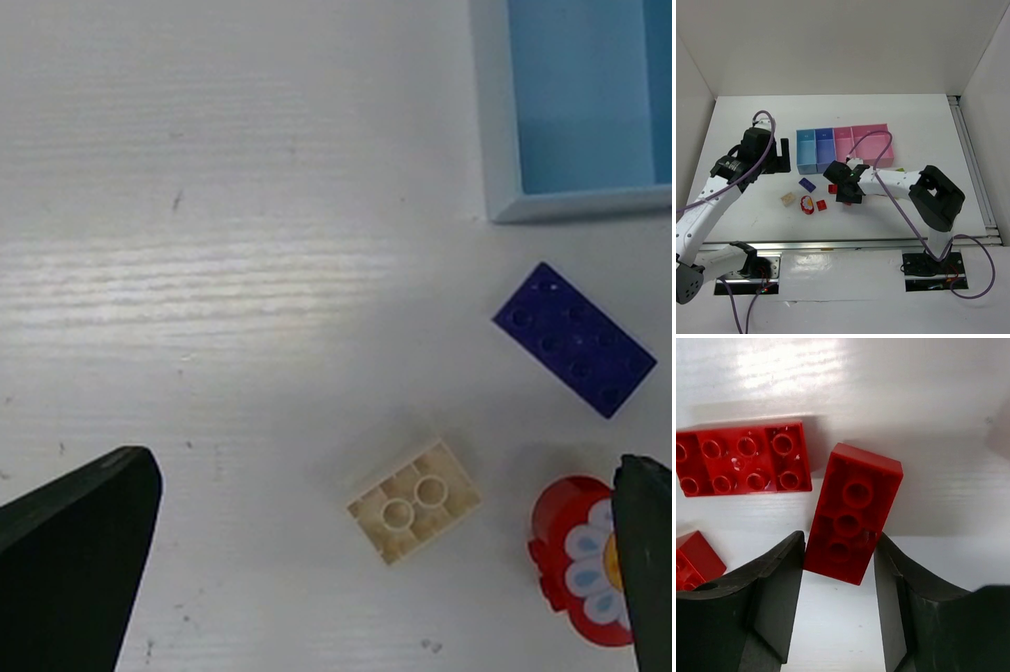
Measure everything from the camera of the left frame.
Prompt: Width of the purple-blue brick at <574, 339> please.
(A) 31 millimetres
(B) 45 millimetres
Response: A

Prompt: Give an estimate of the distance between the tan brick at <413, 501> and the purple-blue brick at <574, 339>.
(A) 57 millimetres
(B) 91 millimetres
Response: B

Prompt: Let me know the depth of the purple-blue brick at <574, 339>.
(A) 332 millimetres
(B) 579 millimetres
Response: A

